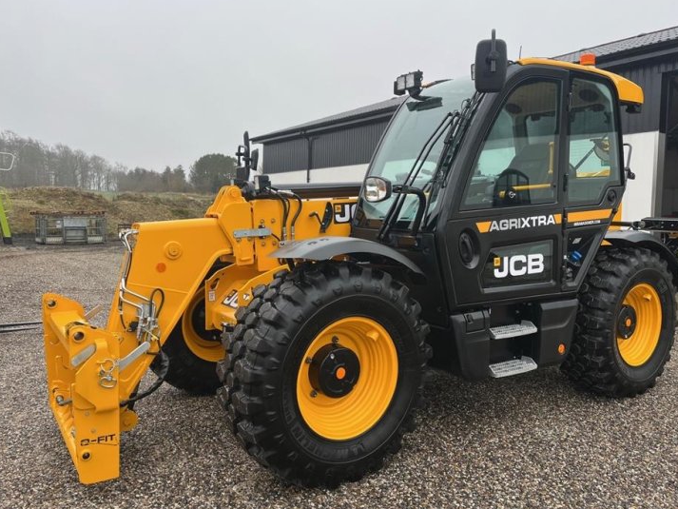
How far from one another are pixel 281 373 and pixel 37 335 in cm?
494

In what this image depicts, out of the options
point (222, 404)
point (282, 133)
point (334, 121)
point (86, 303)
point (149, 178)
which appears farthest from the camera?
point (149, 178)

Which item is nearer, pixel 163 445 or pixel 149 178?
pixel 163 445

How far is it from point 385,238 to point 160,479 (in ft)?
6.36

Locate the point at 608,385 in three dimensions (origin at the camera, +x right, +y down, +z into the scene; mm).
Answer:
(2042, 995, 3973)

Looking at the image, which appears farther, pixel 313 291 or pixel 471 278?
pixel 471 278

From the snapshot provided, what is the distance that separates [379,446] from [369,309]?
2.50ft

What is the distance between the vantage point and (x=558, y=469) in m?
3.07

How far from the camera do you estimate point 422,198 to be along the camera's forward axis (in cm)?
333

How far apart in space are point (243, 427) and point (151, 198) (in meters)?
29.9

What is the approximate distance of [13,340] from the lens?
6124 millimetres

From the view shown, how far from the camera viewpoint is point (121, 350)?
3.22 meters

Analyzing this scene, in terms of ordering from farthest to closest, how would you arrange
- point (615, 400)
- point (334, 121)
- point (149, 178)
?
1. point (149, 178)
2. point (334, 121)
3. point (615, 400)

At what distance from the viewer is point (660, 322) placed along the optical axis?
4.35 metres

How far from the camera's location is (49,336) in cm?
338

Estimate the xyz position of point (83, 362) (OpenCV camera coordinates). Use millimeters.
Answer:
(-1280, 542, 2705)

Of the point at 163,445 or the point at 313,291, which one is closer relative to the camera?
the point at 313,291

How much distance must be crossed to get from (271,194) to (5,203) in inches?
764

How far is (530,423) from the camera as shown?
12.1 ft

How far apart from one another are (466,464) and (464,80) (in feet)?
8.35

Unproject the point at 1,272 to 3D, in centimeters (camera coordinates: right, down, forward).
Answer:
(-737, 39, 1182)

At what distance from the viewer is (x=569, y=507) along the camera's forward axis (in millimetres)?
2704

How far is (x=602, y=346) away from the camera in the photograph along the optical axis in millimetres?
3872
